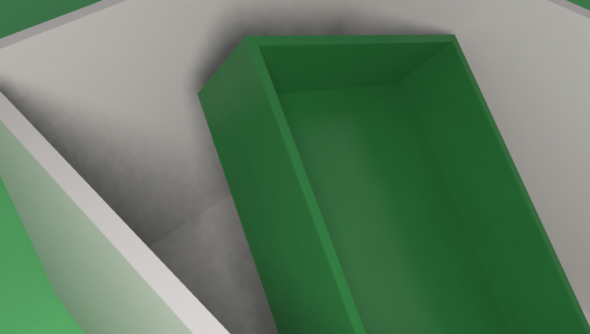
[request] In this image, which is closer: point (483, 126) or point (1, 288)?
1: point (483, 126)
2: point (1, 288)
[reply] 1: point (483, 126)
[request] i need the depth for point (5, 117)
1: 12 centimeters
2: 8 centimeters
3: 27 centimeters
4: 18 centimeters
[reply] 3: 27 centimeters
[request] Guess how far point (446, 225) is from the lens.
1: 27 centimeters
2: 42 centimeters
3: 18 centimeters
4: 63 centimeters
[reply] 2: 42 centimeters
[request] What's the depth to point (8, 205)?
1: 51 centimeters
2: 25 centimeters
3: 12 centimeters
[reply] 1: 51 centimeters
